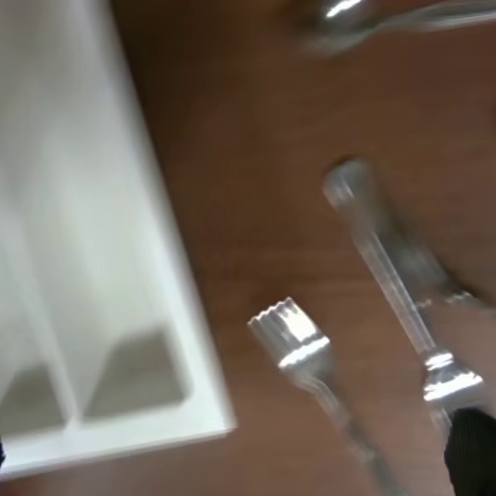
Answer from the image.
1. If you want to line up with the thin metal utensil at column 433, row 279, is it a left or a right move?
right
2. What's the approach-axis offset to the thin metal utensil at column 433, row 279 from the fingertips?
0.155 meters
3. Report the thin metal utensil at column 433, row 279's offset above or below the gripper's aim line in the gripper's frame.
down 0.045 meters
